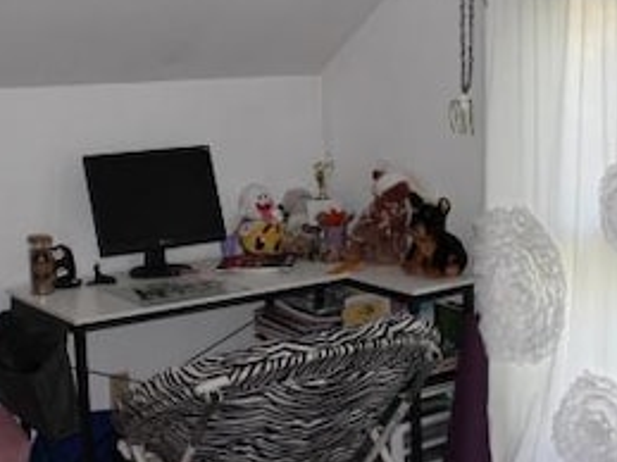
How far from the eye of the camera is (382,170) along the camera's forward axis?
425cm

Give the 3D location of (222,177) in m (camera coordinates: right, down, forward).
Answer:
(-0.31, -0.20, 4.44)

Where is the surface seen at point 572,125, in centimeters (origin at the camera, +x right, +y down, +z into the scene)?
(75, -30, 341)

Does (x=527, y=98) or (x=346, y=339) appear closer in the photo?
(x=346, y=339)

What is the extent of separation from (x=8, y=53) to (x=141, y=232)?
2.40 ft

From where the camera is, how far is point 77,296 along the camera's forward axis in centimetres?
383

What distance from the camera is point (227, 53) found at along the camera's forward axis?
167 inches

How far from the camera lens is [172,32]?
3989 mm

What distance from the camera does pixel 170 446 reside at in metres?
3.21

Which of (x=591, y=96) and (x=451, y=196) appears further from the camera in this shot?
(x=451, y=196)

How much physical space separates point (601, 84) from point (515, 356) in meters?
0.86

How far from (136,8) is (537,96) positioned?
127cm

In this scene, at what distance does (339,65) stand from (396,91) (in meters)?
0.35

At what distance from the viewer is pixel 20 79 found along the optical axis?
3.92 m

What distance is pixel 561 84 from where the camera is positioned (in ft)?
11.3

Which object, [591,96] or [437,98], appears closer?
[591,96]

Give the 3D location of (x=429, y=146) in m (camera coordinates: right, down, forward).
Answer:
(0.42, -0.29, 4.15)

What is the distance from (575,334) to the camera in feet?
11.5

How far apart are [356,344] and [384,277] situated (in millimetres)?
969

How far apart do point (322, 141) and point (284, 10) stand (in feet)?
2.26

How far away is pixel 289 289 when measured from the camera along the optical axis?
3.88 m
